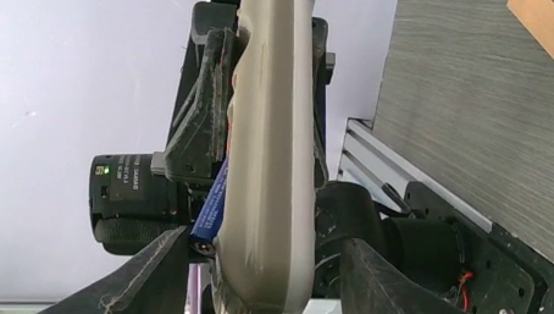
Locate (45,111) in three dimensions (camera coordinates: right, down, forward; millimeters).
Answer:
(-280, -54, 640)

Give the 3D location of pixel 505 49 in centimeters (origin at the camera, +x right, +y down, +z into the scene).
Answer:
(17.6, -8.2, 41.1)

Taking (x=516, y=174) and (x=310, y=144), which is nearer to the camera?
(x=310, y=144)

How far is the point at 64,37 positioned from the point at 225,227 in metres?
0.559

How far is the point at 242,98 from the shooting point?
15.5 cm

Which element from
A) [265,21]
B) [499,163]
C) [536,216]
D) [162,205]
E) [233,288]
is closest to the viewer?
[233,288]

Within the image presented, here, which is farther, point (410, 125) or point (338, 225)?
point (410, 125)

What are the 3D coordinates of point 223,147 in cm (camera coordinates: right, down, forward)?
(-2.2, -0.4, 21.5)

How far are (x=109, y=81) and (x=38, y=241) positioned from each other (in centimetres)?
23.8

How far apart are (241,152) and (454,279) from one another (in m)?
0.325

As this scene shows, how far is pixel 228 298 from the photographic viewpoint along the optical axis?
12.7cm

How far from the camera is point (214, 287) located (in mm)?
141

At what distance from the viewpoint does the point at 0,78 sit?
2.034ft

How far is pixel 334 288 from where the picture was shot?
378 millimetres

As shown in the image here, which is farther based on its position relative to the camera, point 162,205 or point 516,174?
point 516,174

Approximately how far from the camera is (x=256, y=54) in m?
0.159

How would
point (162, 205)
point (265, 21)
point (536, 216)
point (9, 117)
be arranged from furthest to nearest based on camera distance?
point (9, 117), point (536, 216), point (162, 205), point (265, 21)

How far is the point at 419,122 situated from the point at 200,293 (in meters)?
0.284

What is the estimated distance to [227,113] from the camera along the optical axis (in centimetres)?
17.9

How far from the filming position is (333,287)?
377mm

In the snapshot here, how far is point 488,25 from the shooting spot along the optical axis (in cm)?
43.5

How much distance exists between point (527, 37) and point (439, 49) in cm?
12.6

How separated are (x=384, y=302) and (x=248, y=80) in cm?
8.4
